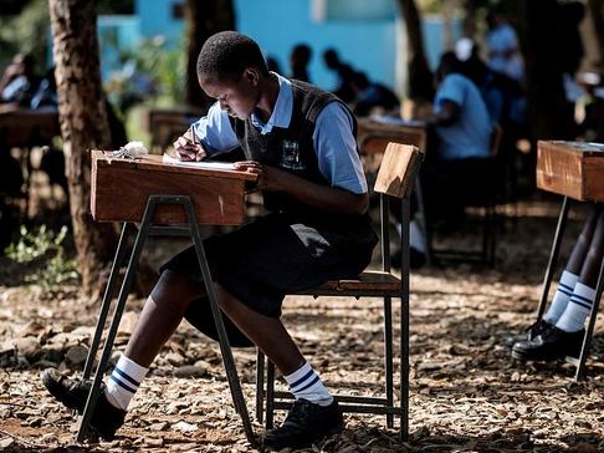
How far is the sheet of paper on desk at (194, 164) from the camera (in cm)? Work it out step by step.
Endpoints: (161, 159), (235, 168)
True size ≈ 27.0 cm
Size in pixels = √((235 - 161)² + (168 - 159)²) = 75 px
Focal length ≈ 1420 px
Distance from the camera = focal length × true size / size in pixels = 1420 × 27.0 / 75 = 511.2 cm
